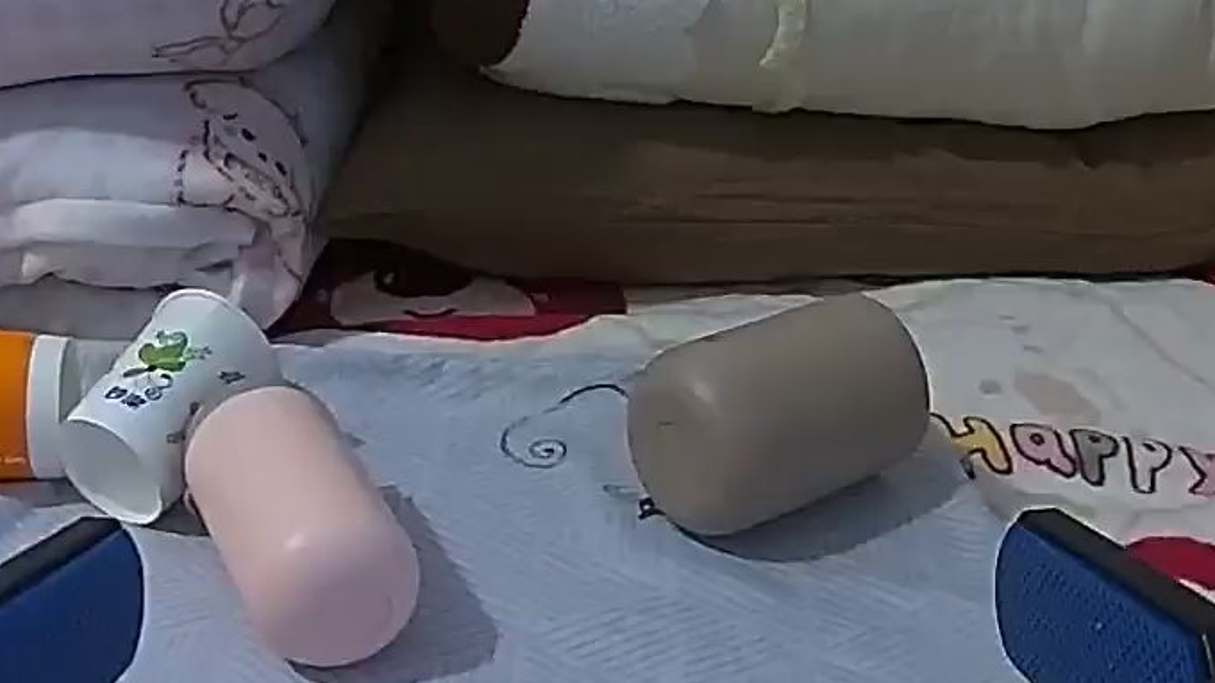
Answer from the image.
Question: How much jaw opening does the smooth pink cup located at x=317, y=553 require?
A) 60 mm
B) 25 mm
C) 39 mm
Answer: A)

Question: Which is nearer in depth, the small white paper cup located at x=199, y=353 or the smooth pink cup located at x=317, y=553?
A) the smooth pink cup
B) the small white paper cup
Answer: A)

